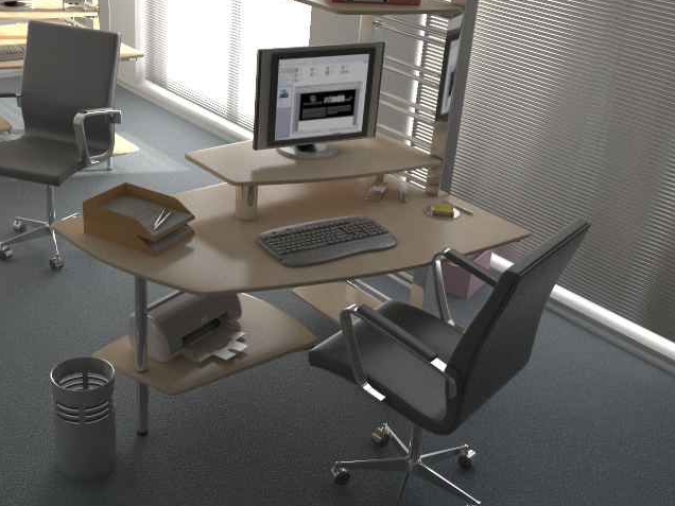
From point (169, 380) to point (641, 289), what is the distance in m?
2.19

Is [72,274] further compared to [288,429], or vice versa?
[72,274]

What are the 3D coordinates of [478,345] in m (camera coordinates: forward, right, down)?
(2.63, 0.39, 0.26)

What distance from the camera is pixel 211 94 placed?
21.2 feet

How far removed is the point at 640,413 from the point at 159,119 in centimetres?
404

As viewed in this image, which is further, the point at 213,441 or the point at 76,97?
the point at 76,97

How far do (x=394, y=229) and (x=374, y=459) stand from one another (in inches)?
32.5

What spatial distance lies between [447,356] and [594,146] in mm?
1616

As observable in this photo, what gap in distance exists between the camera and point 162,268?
3015 mm

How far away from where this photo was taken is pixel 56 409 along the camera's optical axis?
3057 mm

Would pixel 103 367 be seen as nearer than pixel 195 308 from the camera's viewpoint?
Yes

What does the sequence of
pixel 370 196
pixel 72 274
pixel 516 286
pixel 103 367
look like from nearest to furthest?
pixel 516 286 < pixel 103 367 < pixel 370 196 < pixel 72 274

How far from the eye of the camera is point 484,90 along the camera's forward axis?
4.65 metres

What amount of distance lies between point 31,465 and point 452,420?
4.86 feet

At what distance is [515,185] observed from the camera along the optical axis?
4647 mm

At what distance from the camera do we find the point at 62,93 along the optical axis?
4.54 meters

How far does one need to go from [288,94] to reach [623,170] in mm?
1615

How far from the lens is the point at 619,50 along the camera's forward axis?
4054 mm

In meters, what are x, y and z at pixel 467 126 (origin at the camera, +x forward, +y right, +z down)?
(4.79, 0.65, -0.63)

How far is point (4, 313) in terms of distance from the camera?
4076mm

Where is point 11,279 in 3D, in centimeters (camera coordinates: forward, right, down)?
(436, -154, 12)

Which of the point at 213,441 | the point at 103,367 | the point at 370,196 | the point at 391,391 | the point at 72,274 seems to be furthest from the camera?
the point at 72,274

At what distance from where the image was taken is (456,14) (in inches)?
136
